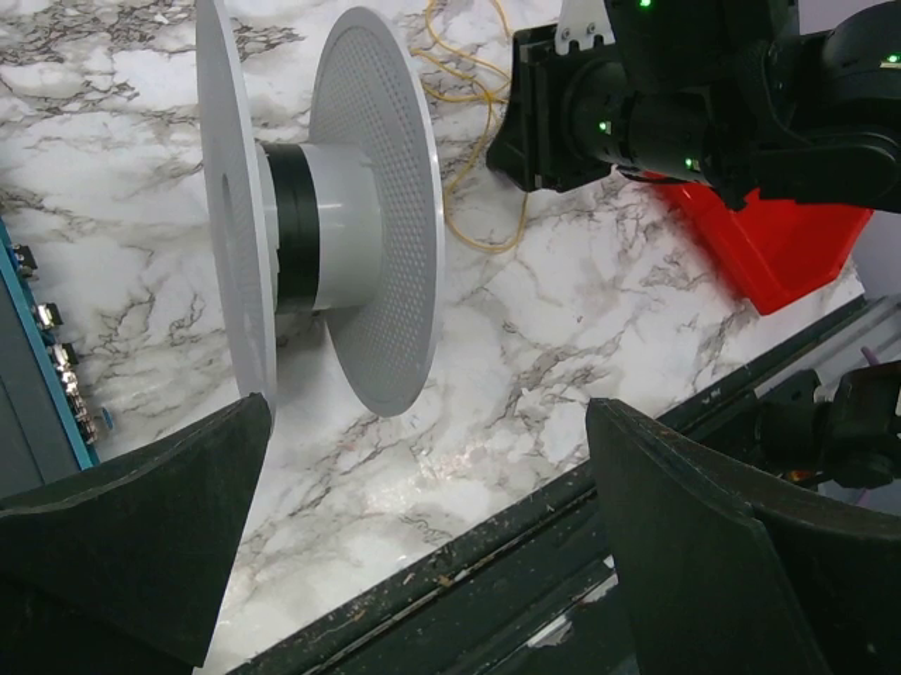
Question: Which direction, left or right as seen by the camera, moves the marble at (608,305) horizontally farther from the white perforated spool at (370,106)?
Answer: right

Question: Imagine showing someone this image flipped left-to-right; which object would they see farther left, the white perforated spool at (370,106) or the marble at (608,305)?
Answer: the marble

Question: Which statement about distance from the camera is false: the white perforated spool at (370,106) is nearer or the marble at (608,305) is nearer?
Answer: the marble is nearer

